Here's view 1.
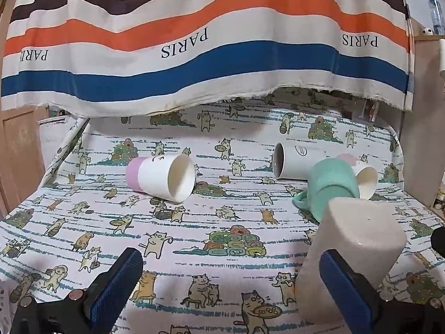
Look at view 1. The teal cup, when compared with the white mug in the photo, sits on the right.
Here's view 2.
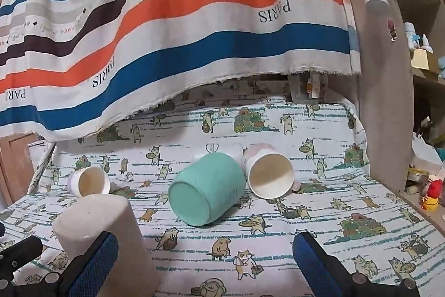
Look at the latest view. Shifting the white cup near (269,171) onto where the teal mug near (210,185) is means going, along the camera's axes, 0.109 m left, 0.018 m down and 0.102 m back.
